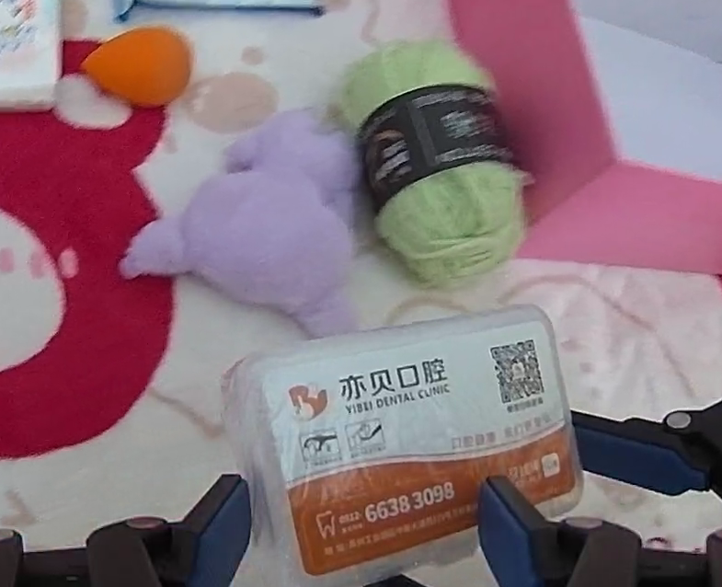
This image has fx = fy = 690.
Comparing how far the purple plush toy at 253,213 and the dental floss box at 408,427 are from the camera, the nearer is the dental floss box.
From the purple plush toy at 253,213 to the spot at pixel 335,202 it is 4 centimeters.
The spot at pixel 232,25 sits 35 centimeters from the camera.
Judging by eye, the small tissue pack at 19,42 is 28 centimeters from the camera.
Seen from the camera, the spot at pixel 246,12 lies at a depth of 36 centimeters.
The spot at pixel 335,202 appears at a camera distance of 32 centimeters.
Relative to the camera, the spot at pixel 683,79 is deeper than the spot at pixel 142,541 by 38 centimeters.
